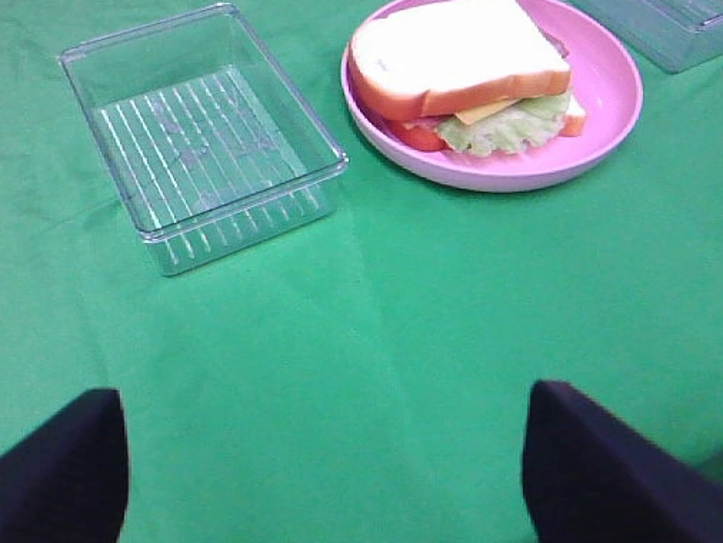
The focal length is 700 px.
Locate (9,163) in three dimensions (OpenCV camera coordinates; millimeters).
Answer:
(-244, -75, 477)

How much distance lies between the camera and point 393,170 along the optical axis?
48.7cm

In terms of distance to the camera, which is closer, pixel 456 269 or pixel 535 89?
pixel 456 269

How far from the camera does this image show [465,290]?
0.43m

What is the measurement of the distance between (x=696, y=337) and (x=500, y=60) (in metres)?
0.21

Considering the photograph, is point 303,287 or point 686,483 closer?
point 686,483

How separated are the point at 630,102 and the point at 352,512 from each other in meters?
0.34

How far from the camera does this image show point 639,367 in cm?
40.5

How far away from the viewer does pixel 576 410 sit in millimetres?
107

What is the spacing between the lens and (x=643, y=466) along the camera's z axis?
0.09 meters

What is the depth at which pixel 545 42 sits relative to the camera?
0.48 meters

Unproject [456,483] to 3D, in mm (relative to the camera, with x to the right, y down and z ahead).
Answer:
(47, 106, 361)

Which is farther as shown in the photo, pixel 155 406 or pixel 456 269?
pixel 456 269

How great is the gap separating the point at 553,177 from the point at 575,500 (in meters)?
0.38

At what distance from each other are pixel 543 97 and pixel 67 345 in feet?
1.14

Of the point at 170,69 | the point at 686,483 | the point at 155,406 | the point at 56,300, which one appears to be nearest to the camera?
the point at 686,483

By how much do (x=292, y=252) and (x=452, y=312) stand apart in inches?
4.16

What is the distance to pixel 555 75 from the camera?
46.7 cm

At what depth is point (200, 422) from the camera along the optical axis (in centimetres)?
37.3

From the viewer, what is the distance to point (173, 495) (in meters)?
0.35

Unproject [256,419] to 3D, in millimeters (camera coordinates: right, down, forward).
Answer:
(-56, 78, 375)

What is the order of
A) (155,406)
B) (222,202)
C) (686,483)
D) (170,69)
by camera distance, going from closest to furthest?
(686,483)
(155,406)
(222,202)
(170,69)

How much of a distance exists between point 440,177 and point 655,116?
0.595ft
